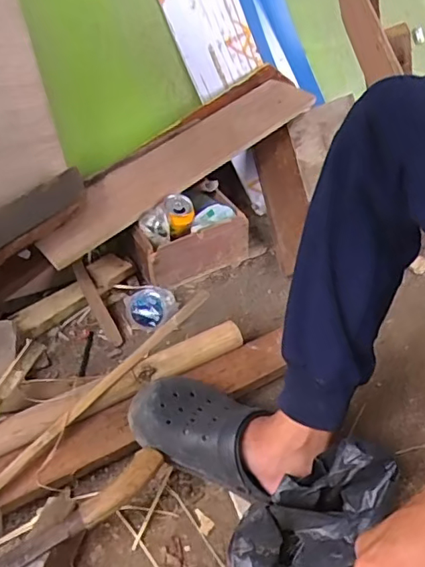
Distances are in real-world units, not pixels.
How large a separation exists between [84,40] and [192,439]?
674 millimetres

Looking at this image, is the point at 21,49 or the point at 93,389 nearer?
the point at 93,389

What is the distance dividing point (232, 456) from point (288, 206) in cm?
56.0

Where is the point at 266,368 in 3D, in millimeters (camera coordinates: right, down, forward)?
(82, 129, 793)

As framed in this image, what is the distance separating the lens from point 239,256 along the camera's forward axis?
3.328 ft

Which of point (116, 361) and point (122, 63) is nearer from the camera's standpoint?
point (116, 361)

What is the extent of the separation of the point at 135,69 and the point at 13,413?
70.4 cm

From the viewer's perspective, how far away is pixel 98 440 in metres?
0.70

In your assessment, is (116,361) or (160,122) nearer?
(116,361)

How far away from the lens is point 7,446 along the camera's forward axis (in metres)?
0.67

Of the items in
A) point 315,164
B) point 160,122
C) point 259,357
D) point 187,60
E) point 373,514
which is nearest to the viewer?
point 373,514

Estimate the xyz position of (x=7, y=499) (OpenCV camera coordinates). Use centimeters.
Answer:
(-25.0, 26.5, 64.0)

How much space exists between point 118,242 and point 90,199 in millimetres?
93

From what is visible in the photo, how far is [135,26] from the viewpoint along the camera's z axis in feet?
3.01

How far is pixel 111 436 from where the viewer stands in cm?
70.7

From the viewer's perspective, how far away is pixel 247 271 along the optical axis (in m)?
1.01

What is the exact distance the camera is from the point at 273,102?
110.7 cm

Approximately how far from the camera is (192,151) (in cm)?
98.5

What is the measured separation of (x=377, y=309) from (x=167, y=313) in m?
0.41

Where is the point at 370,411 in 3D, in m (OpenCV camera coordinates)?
(0.243, 0.197, 0.791)

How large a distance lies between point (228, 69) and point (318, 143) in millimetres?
269

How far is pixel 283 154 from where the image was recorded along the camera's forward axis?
42.77 inches

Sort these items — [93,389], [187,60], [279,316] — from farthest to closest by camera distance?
[187,60] → [279,316] → [93,389]
